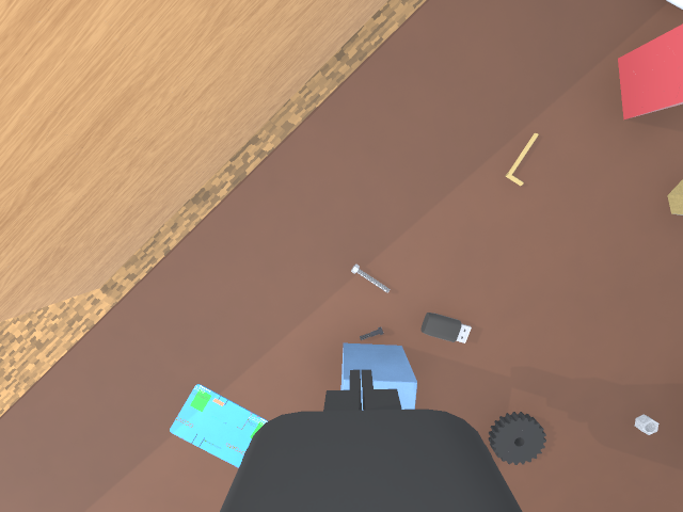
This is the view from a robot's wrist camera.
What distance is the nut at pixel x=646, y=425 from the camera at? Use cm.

From the viewpoint of this photo, the nut at pixel x=646, y=425 is 24.8 centimetres away.

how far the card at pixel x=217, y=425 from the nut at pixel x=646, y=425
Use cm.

The distance from the card at pixel x=217, y=425 to the nut at pixel x=646, y=425 is 36.2 centimetres.

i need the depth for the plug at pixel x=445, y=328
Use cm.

The plug at pixel x=445, y=328 sits 23.0 centimetres from the camera.

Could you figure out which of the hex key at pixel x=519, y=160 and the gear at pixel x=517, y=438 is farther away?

Ranking the hex key at pixel x=519, y=160 and the gear at pixel x=517, y=438 by depth, the farther comes out as the gear.

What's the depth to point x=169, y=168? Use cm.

In camera coordinates, point x=169, y=168 has a depth of 75.6 centimetres.

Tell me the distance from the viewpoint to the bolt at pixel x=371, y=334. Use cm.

From where the picture was taken, the bolt at pixel x=371, y=334 is about 23.6 centimetres away.

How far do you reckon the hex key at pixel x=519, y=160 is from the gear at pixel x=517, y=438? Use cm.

The hex key at pixel x=519, y=160 and the gear at pixel x=517, y=438 are 23.4 centimetres apart.

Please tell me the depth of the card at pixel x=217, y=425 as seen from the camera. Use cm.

The card at pixel x=217, y=425 lies at roughly 25.5 centimetres from the camera.

